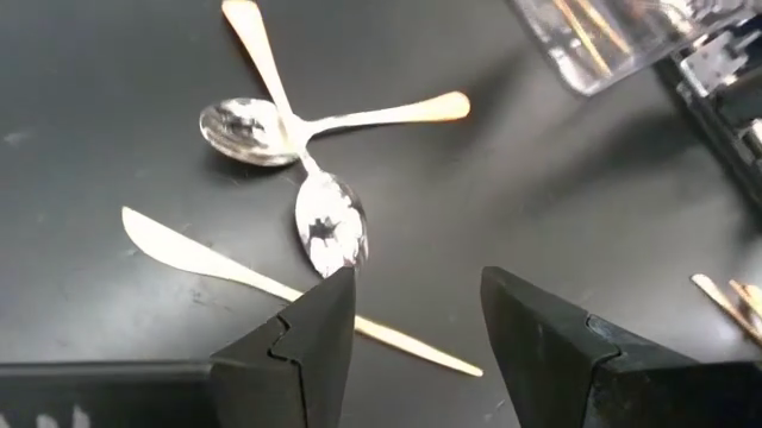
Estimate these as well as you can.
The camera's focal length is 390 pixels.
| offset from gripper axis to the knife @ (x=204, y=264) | 0.105 m left, 0.037 m down |
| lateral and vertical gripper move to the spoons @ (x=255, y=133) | 0.081 m left, 0.027 m up |
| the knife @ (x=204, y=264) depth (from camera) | 0.202 m |
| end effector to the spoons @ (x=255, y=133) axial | 0.115 m |
